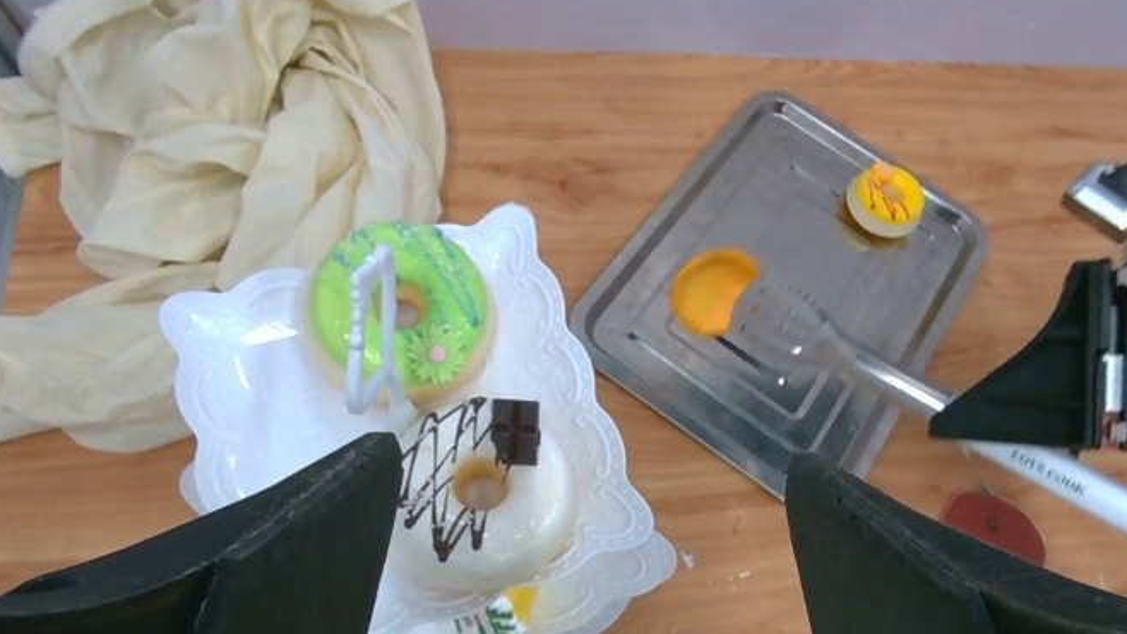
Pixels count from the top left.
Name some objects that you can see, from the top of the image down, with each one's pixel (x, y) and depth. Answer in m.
- gray metal tray: [771, 185]; 0.669 m
- green frosted donut: [447, 293]; 0.267 m
- white frosted donut: [468, 521]; 0.239 m

